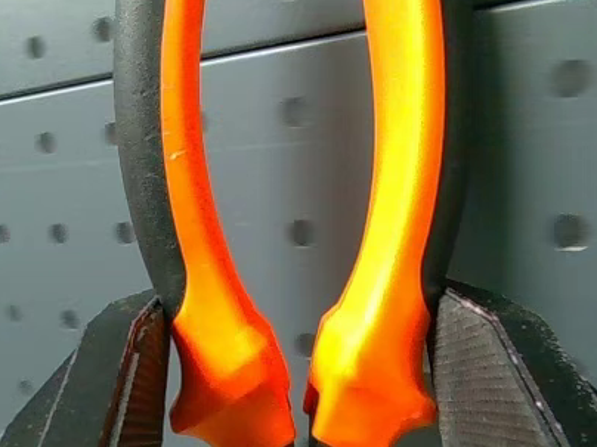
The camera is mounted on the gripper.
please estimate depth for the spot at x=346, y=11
12.6 centimetres
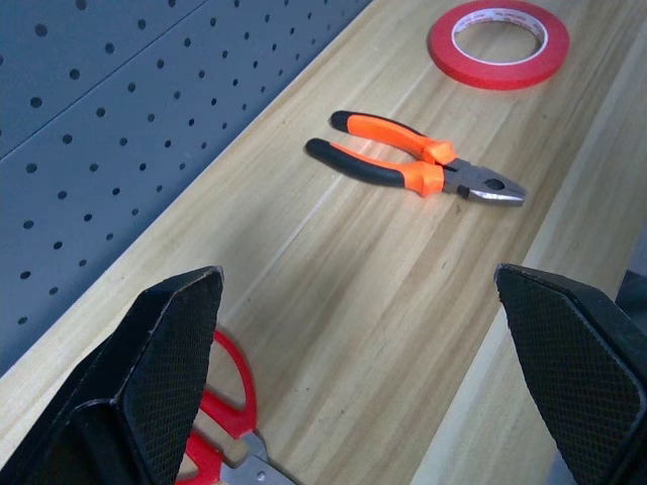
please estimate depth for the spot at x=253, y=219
29.5 centimetres
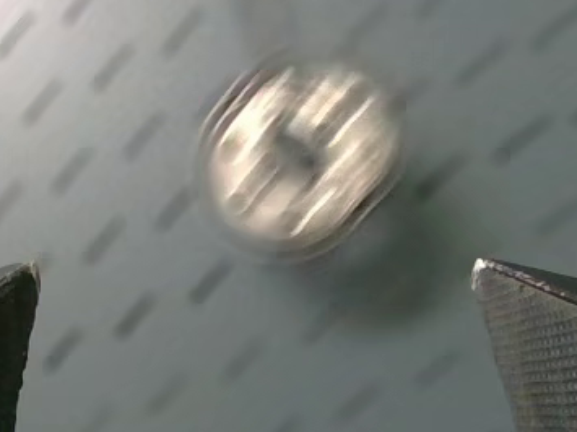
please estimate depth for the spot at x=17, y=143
20.9 centimetres
